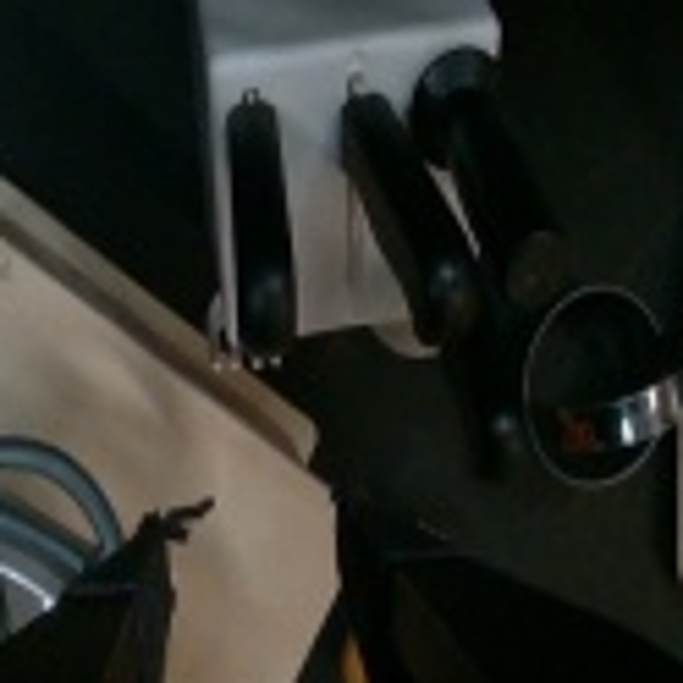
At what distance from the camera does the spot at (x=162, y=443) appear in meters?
about 0.228 metres
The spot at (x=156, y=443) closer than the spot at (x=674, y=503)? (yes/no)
yes
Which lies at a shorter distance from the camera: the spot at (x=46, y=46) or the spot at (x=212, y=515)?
the spot at (x=212, y=515)
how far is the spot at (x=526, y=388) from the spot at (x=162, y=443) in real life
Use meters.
about 0.164 metres
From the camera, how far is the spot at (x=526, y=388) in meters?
about 0.341 metres
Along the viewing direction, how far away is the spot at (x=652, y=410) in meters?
about 0.319 metres
